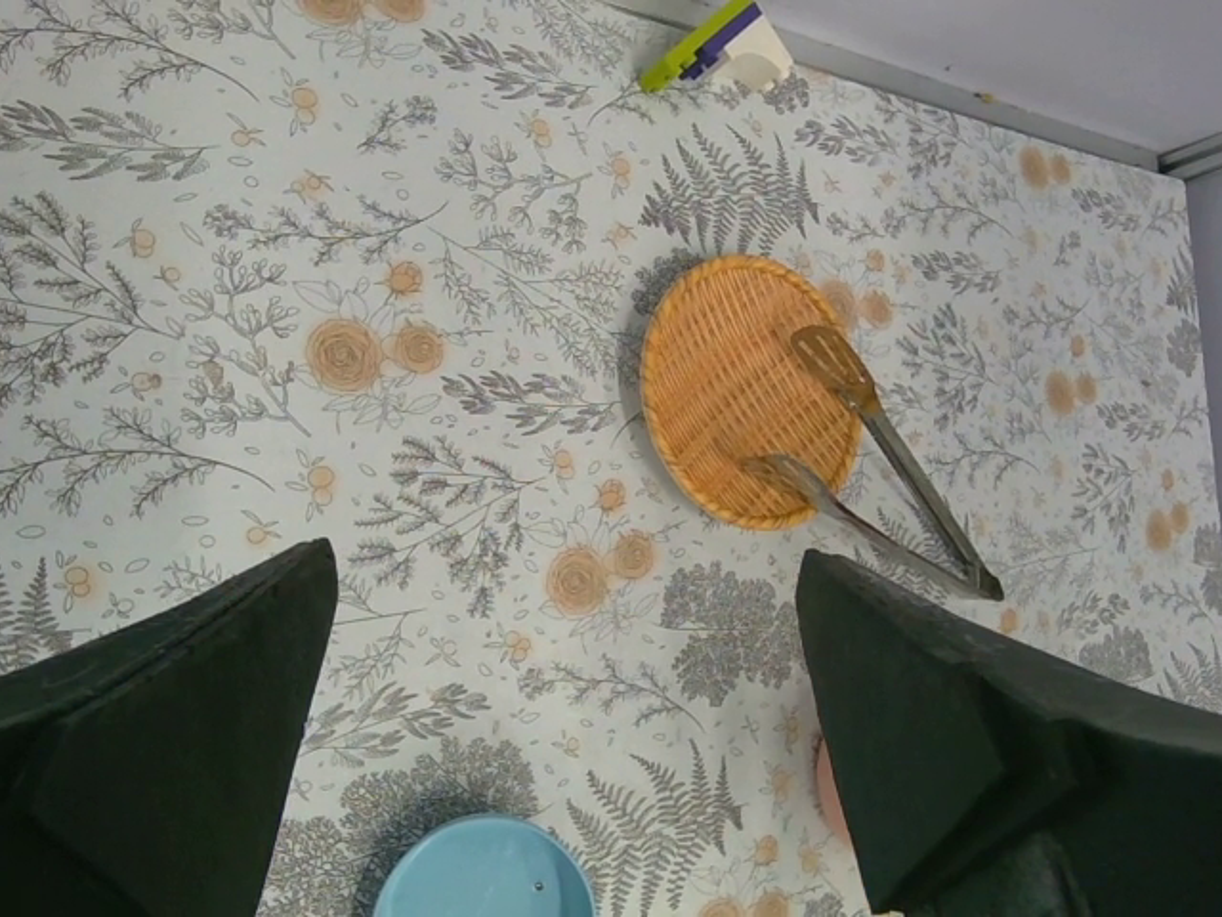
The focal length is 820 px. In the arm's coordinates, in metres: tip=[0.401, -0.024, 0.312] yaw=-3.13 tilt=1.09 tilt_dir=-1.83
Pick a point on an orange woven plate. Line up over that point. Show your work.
Orange woven plate: at (728, 384)
Where the gripper would land: (298, 583)
Offset right in the image: about 0.260 m
Offset up in the image: about 0.130 m
Image right, in the arm's axes = (cos(yaw), sin(yaw)) = (cos(-3.13), sin(-3.13)) = (-1.000, -0.012)
Image up, in the arm's axes = (-sin(yaw), cos(yaw)) = (0.012, -1.000)
Move = offset right * image right + offset up * image up = 0.260 * (-1.000, -0.012) + 0.130 * (0.012, -1.000) = (-0.258, -0.133) m
Goal = tip + move = (0.401, -0.024) + (-0.258, -0.133) = (0.143, -0.157) m
Distance to move = sqrt((-0.258)^2 + (-0.133)^2) = 0.290 m
Already lined up (within 0.02 m)? 0.290 >= 0.02, so no
